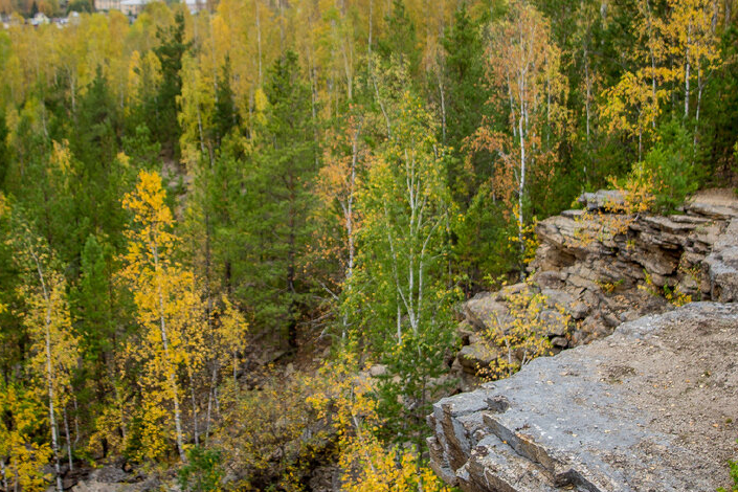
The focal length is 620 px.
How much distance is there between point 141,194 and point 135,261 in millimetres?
2147

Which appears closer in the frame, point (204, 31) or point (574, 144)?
point (574, 144)

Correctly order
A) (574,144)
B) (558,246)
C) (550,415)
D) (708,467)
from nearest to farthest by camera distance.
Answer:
(708,467) → (550,415) → (558,246) → (574,144)

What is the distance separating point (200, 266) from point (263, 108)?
14448 millimetres

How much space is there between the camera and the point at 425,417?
15.5 m

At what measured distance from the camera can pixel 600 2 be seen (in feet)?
97.8

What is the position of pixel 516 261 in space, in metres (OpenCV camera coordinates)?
(5.08, 0.49, 21.47)

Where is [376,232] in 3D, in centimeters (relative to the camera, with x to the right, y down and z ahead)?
(19, -39, 1718)

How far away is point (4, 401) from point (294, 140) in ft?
46.5

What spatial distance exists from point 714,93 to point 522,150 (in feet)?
25.8

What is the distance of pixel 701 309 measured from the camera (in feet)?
44.1

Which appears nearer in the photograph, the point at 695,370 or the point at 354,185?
the point at 695,370

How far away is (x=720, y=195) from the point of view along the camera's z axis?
2137 centimetres

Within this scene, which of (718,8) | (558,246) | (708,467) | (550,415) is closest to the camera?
(708,467)

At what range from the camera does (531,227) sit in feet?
67.5

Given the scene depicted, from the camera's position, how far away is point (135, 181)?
2691cm

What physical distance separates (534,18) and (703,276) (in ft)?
36.9

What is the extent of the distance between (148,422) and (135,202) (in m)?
7.15

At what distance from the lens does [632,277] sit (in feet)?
59.1

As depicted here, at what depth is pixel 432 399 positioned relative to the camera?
16.3 metres

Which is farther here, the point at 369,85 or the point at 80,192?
the point at 80,192

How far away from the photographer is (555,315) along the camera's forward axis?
1671cm

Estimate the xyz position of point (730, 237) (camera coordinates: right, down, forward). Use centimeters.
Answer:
(916, -25, 1590)
